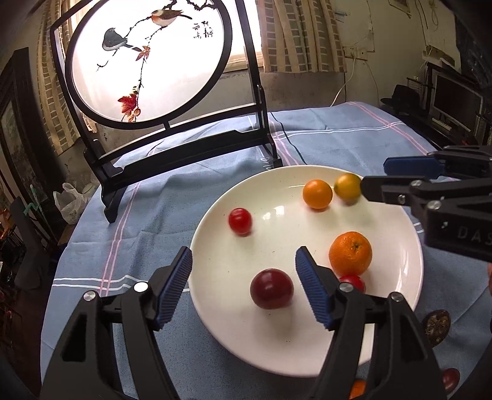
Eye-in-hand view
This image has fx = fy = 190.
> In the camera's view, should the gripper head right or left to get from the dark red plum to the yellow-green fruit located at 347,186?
right
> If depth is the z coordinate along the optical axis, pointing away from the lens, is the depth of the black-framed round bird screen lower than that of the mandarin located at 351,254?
no
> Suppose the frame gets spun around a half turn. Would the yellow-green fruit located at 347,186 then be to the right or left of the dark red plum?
left
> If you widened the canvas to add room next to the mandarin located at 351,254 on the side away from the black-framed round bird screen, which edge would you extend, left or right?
right
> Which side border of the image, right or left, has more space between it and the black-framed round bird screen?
right
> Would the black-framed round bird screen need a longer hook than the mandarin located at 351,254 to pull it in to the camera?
yes
